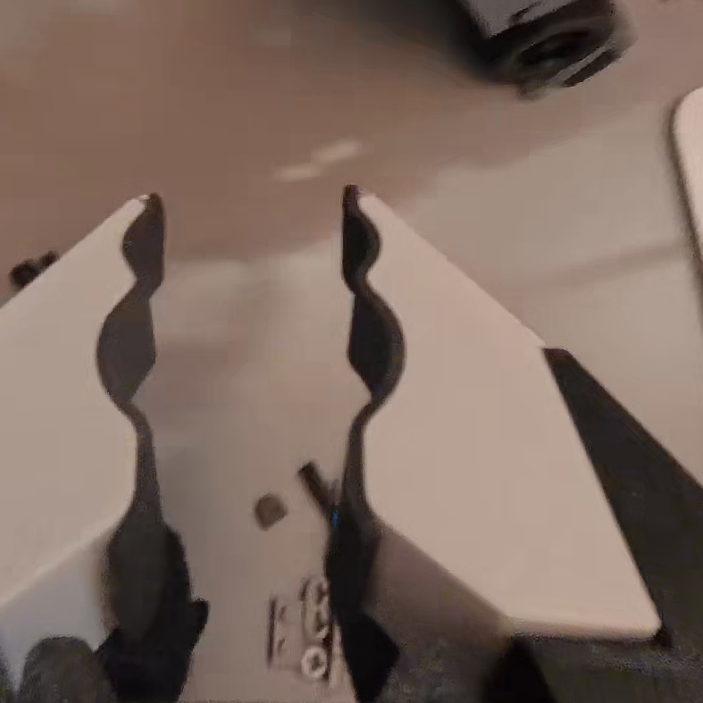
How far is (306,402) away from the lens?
0.752ft

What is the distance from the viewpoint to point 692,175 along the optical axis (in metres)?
0.304

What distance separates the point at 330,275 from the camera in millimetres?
242

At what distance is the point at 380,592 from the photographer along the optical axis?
7.8 centimetres

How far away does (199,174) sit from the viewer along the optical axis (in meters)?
0.234

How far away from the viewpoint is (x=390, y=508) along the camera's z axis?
76mm

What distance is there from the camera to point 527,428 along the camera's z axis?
87 millimetres

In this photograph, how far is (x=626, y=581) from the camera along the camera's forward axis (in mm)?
73
